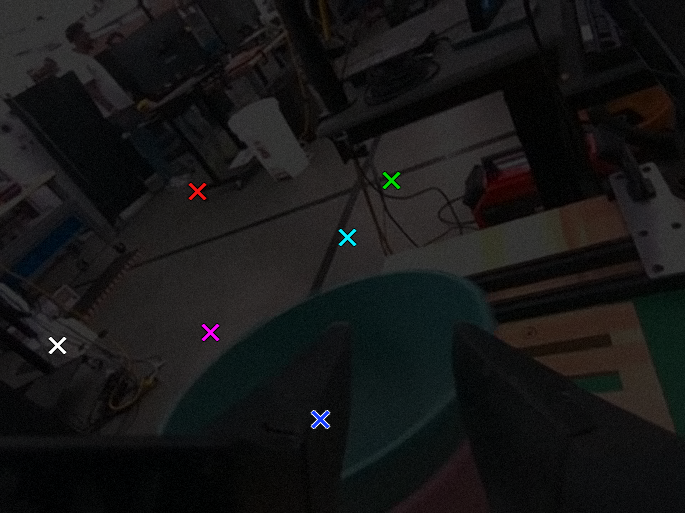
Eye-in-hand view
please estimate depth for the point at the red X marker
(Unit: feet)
Approx. 16.0 feet
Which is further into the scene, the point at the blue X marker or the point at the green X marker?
The point at the green X marker
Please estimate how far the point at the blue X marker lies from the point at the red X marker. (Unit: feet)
Approx. 16.7 feet
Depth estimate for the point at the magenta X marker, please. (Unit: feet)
Approx. 8.6 feet
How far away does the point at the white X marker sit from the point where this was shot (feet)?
Approx. 9.8 feet
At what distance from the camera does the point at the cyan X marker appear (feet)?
Approx. 8.8 feet
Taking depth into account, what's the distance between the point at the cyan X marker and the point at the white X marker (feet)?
Approx. 6.5 feet
